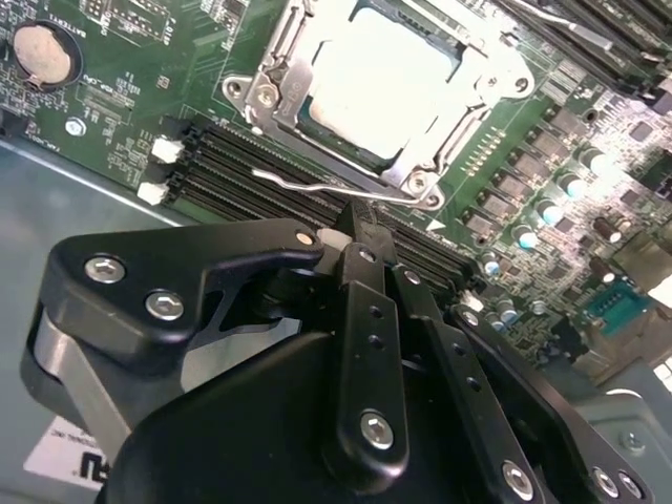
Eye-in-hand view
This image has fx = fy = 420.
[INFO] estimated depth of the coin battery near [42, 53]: 5.9 in
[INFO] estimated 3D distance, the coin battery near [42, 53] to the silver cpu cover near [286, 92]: 3.5 in
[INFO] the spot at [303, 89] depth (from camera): 6.0 in
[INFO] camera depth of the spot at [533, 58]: 6.0 in
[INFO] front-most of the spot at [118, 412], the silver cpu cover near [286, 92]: the spot at [118, 412]
